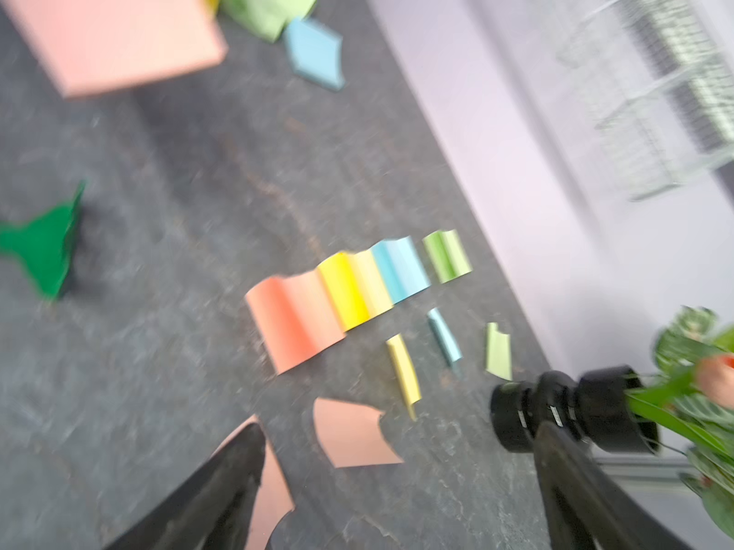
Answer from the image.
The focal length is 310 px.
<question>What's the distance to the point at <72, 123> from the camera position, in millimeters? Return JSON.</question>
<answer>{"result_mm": 271}</answer>
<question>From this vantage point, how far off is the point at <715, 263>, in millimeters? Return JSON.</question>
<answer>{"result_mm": 418}</answer>
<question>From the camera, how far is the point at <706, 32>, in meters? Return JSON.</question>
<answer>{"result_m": 0.373}</answer>
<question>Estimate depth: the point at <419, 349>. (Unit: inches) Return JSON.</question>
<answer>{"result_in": 16.4}</answer>
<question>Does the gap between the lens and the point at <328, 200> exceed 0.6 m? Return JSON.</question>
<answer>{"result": false}</answer>
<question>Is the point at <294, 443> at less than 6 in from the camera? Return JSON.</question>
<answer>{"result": false}</answer>
